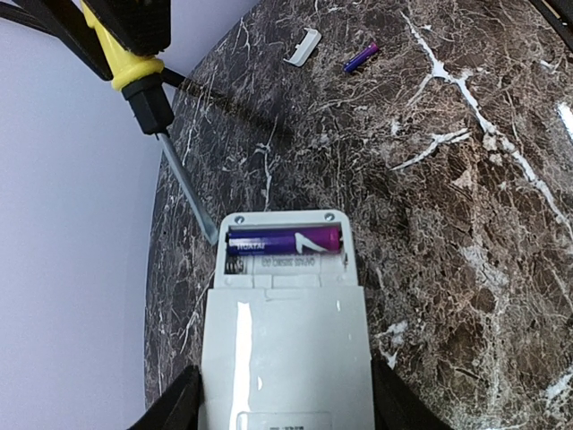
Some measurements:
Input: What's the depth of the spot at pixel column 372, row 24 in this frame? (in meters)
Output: 0.287 m
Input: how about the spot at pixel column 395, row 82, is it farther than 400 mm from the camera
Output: nope
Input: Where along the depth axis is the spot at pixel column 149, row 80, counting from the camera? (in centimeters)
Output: 8.5 cm
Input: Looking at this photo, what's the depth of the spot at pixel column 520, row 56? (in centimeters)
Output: 16.4 cm
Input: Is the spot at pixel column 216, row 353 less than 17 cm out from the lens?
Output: yep
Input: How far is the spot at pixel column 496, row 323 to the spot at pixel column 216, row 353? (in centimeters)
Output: 17.0 cm
